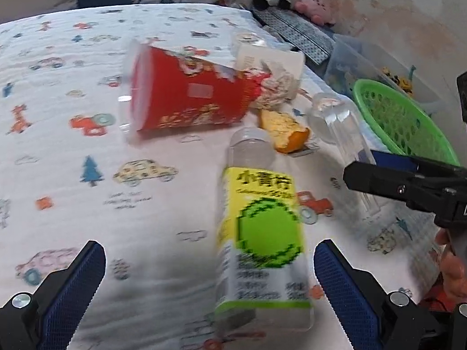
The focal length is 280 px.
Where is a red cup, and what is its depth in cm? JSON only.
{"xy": [174, 89], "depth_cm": 21.4}
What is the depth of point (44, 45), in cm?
35.0
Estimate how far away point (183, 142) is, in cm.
26.2
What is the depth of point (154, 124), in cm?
22.9
